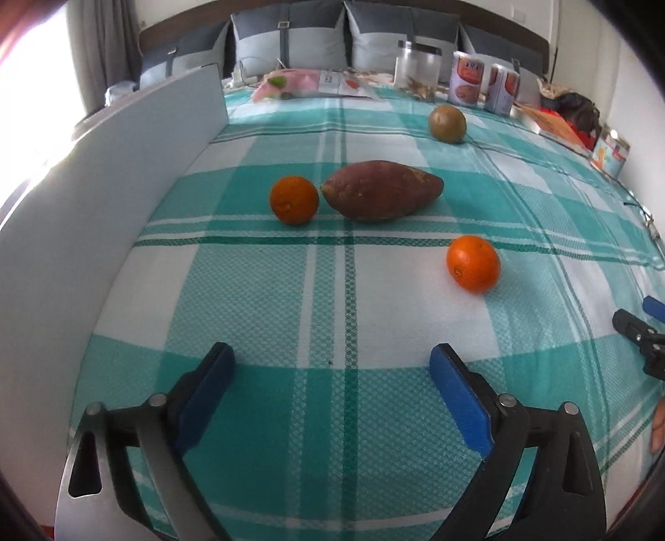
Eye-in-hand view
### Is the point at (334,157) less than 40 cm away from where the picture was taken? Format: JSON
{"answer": true}

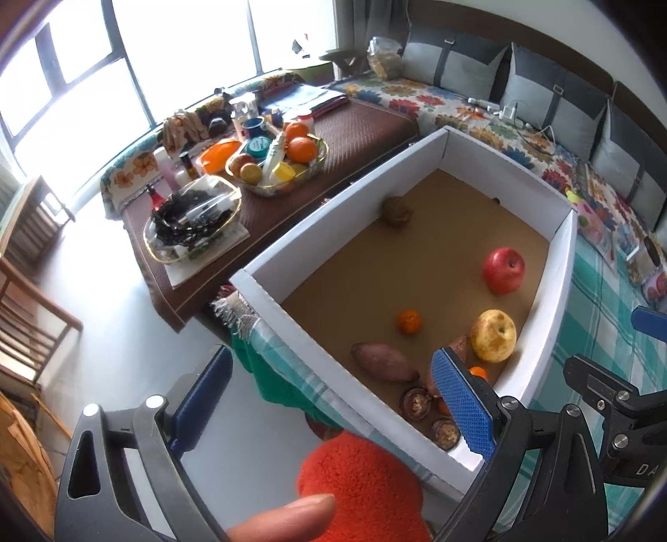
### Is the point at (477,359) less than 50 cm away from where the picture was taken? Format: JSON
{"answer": true}

